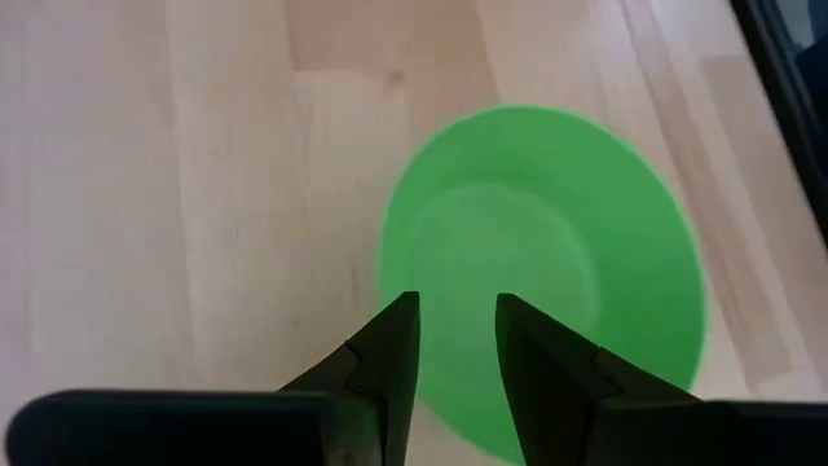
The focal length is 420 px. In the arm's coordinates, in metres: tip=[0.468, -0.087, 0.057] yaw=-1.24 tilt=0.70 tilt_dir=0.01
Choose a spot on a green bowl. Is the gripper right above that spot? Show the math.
Green bowl: at (544, 260)
Where the gripper would land: (404, 331)
Error right in the image ≈ 0.063 m
Error up in the image ≈ 0.032 m
Image right, in the arm's axes = (cos(yaw), sin(yaw)) = (cos(-1.24), sin(-1.24)) = (0.325, -0.946)
Image up, in the arm's axes = (-sin(yaw), cos(yaw)) = (0.946, 0.325)
Move = error right × image right + error up × image up = 0.063 × (0.325, -0.946) + 0.032 × (0.946, 0.325) = (0.051, -0.049) m
Target = tip + move = (0.468, -0.087) + (0.051, -0.049) = (0.519, -0.136) m
Distance to move = √(0.051² + (-0.049)²) = 0.071 m
Lined up (within 0.02 m)? 0.071 ≥ 0.02, so no
